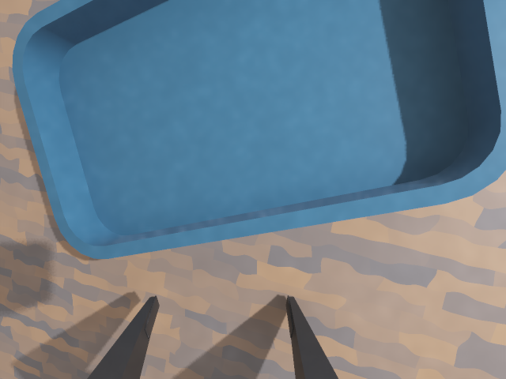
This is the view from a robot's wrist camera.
1. distance left right from fingers to point (447, 102)?
[a] 0.092 m right
[b] 0.092 m left
[a] 0.092 m right
2. how far forward must the claw go to be level with the tray located at (257, 114)
[a] 0.044 m
[b] 0.087 m
[c] 0.022 m
[a] 0.044 m
3. Exercise: find the lateral displacement from the fingertips to point (61, 327).
[a] 0.117 m right
[b] 0.117 m left
[b] 0.117 m left
4. Could you estimate how far point (307, 74) is from the fingertips of the gripper?
[a] 0.052 m
[b] 0.114 m
[b] 0.114 m
5. Along the gripper's pointing direction, how far is the fingertip plane from point (447, 102)?
[a] 0.015 m
[b] 0.026 m
[b] 0.026 m
